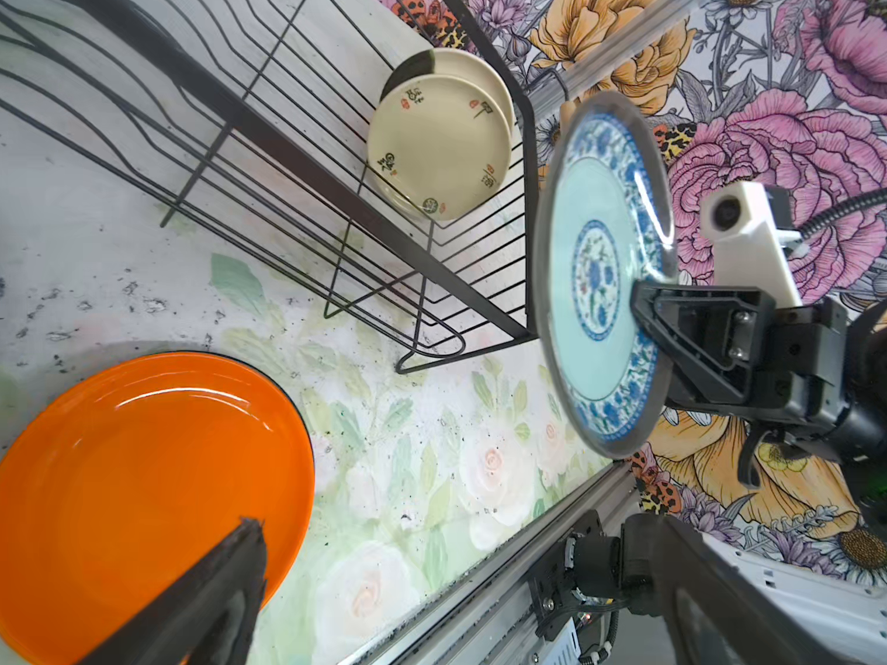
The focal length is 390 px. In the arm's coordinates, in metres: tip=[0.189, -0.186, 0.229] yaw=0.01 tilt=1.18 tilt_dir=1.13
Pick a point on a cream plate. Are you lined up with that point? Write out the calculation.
Cream plate: at (438, 140)
Spot straight below the gripper: (174, 555)
Gap right in the picture: about 0.113 m
Gap up in the picture: about 0.360 m
Picture right, in the arm's axes = (cos(yaw), sin(yaw)) = (cos(0.01), sin(0.01)) = (1.000, 0.010)
Picture up, in the arm's axes = (-sin(yaw), cos(yaw)) = (-0.010, 1.000)
Move = gap right * picture right + gap up * picture up = 0.113 * (1.000, 0.010) + 0.360 * (-0.010, 1.000) = (0.109, 0.361) m
New position = tip + move = (0.189, -0.186) + (0.109, 0.361) = (0.298, 0.175) m
Length of the move = sqrt(0.109^2 + 0.361^2) = 0.377 m
Lined up (within 0.02 m)? 0.377 >= 0.02, so no
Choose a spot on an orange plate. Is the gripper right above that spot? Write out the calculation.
Orange plate: at (169, 450)
Spot straight below the gripper: (174, 555)
Gap right in the picture: about -0.018 m
Gap up in the picture: about 0.049 m
Picture right, in the arm's axes = (cos(yaw), sin(yaw)) = (cos(0.01), sin(0.01)) = (1.000, 0.010)
Picture up, in the arm's axes = (-sin(yaw), cos(yaw)) = (-0.010, 1.000)
Move = gap right * picture right + gap up * picture up = -0.018 * (1.000, 0.010) + 0.049 * (-0.010, 1.000) = (-0.018, 0.049) m
New position = tip + move = (0.189, -0.186) + (-0.018, 0.049) = (0.171, -0.137) m
Length of the move = sqrt((-0.018)^2 + 0.049^2) = 0.052 m
Lined up (within 0.02 m)? 0.052 >= 0.02, so no
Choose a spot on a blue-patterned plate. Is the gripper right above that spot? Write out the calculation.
Blue-patterned plate: at (606, 223)
Spot straight below the gripper: (174, 555)
Gap right in the picture: about 0.082 m
Gap up in the picture: about 0.134 m
Picture right, in the arm's axes = (cos(yaw), sin(yaw)) = (cos(0.01), sin(0.01)) = (1.000, 0.010)
Picture up, in the arm's axes = (-sin(yaw), cos(yaw)) = (-0.010, 1.000)
Move = gap right * picture right + gap up * picture up = 0.082 * (1.000, 0.010) + 0.134 * (-0.010, 1.000) = (0.081, 0.135) m
New position = tip + move = (0.189, -0.186) + (0.081, 0.135) = (0.270, -0.051) m
Length of the move = sqrt(0.081^2 + 0.135^2) = 0.157 m
Lined up (within 0.02 m)? 0.157 >= 0.02, so no
